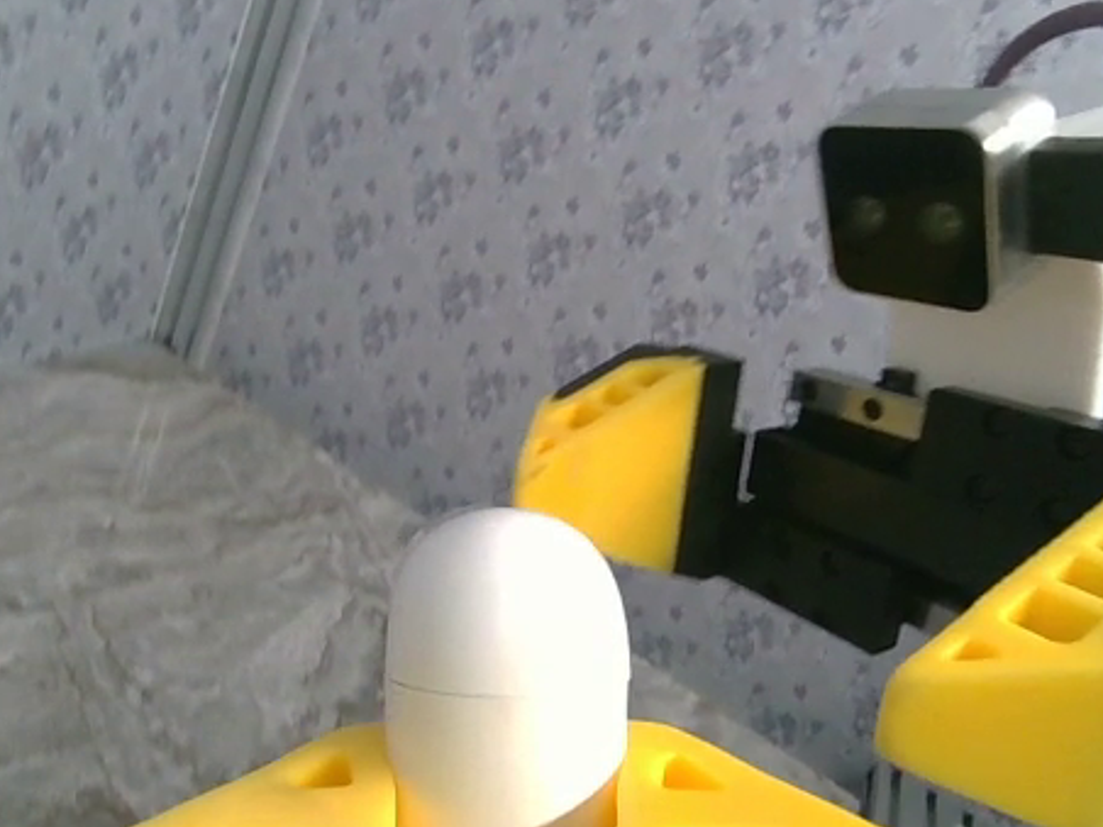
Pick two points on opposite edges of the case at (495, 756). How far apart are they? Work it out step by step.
Real size ≈ 1.8 cm
Endpoints: (389, 756), (623, 756)
Size in pixels = 623 − 389 = 234 px
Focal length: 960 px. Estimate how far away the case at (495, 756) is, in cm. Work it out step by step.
Distance from the camera = focal length × real size / size in pixels = 960 × 1.8 / 234 = 7.4 cm
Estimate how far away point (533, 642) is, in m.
0.071
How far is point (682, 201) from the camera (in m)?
0.714
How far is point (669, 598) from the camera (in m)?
0.805
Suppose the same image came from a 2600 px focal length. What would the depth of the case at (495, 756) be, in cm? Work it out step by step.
Distance from the camera = focal length × real size / size in pixels = 2600 × 1.8 / 234 = 20.0 cm
